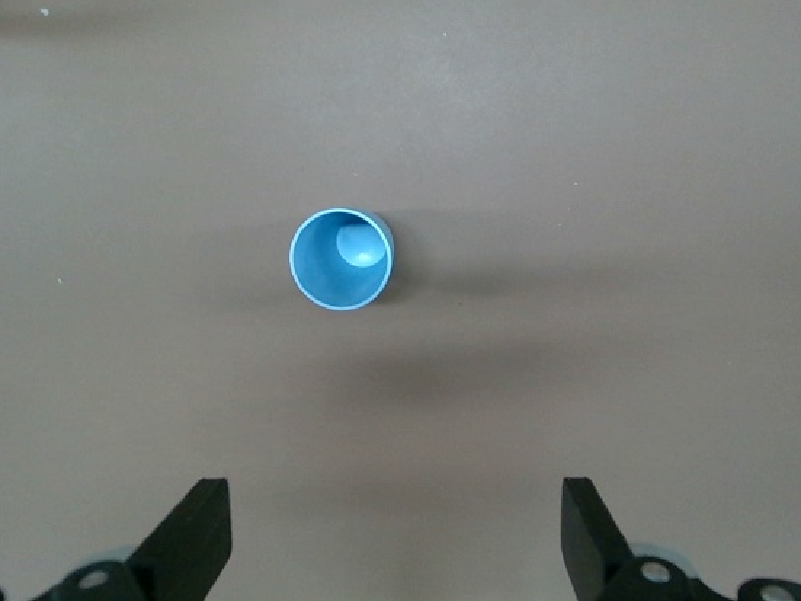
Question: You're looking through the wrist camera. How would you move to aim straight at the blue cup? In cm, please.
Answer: 7.5 left / 5.7 up

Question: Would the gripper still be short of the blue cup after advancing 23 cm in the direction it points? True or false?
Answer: True

